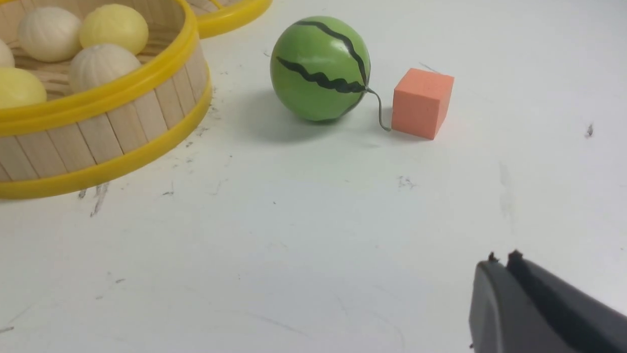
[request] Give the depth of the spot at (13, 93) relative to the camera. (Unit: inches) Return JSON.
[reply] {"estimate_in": 12.4}
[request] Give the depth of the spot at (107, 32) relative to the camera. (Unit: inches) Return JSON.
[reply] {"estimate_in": 15.0}
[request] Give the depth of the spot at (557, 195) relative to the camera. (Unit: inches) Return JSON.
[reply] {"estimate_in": 11.5}
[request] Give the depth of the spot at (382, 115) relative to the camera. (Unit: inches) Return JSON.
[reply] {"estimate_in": 14.3}
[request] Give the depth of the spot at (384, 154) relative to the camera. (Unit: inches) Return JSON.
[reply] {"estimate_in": 13.0}
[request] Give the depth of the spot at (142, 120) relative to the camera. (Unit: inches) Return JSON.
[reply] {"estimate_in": 12.6}
